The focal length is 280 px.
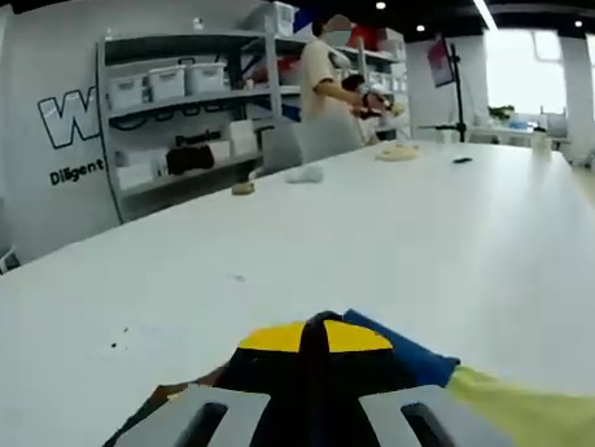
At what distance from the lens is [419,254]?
1.365 ft

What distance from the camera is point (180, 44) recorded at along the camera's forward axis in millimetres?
1801

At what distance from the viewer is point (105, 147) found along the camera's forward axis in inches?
56.02

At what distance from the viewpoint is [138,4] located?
163.1cm

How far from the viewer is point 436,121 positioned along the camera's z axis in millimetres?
4425

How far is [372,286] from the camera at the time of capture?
14.34 inches

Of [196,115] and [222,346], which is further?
[196,115]

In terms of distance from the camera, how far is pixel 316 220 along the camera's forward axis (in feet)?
2.024

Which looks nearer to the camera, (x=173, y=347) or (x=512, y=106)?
(x=173, y=347)

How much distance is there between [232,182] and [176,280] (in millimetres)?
2360

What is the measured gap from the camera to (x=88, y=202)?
1.855m

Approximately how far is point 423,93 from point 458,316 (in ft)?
17.716

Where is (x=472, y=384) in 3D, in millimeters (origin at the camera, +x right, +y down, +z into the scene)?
(151, 149, 178)

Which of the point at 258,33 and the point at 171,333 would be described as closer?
the point at 171,333

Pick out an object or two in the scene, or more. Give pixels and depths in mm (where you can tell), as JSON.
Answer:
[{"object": "yellow cloth", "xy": [552, 421]}, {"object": "person", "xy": [323, 97], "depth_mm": 1416}, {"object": "long white table", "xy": [416, 227], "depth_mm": 508}]

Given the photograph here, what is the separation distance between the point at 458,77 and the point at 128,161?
246.3cm

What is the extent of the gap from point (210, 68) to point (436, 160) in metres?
1.726

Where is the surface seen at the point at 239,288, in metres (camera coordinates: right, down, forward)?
(-0.089, 0.099, 0.406)
